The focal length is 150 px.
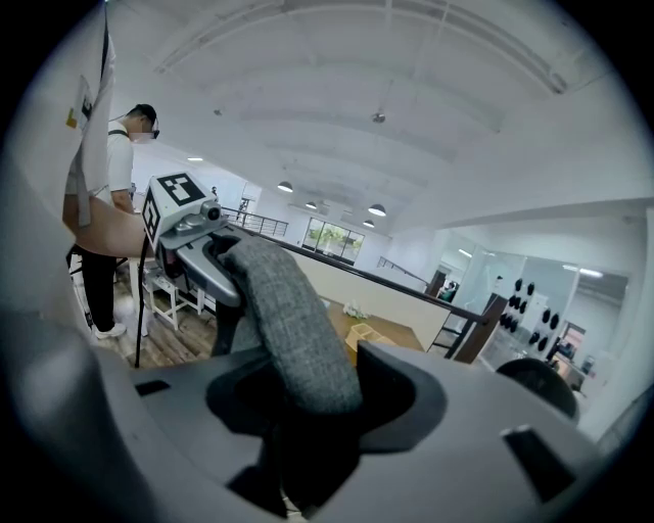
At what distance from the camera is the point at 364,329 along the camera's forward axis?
0.79 meters

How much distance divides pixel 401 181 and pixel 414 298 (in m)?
4.21

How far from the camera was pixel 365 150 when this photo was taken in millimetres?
3279

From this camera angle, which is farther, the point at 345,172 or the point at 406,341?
the point at 345,172

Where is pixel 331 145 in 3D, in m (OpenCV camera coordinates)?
(0.081, -3.075, 3.454)

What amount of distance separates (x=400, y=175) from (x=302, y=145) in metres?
2.87

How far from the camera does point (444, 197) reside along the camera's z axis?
106.56 inches

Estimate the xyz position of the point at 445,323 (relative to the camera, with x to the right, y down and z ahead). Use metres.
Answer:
(1.032, 0.536, 1.120)

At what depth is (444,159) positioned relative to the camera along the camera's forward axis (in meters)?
2.52

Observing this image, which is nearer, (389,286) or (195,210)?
(195,210)

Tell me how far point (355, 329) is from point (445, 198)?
3.46 metres

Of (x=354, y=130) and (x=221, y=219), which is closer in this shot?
(x=221, y=219)

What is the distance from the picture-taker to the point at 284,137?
3492 millimetres

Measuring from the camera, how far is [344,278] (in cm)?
120.1

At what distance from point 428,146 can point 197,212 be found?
3.90m

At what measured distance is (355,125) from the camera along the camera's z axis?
255.0 centimetres

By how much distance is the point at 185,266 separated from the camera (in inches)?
5.64

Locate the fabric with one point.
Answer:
(291, 323)
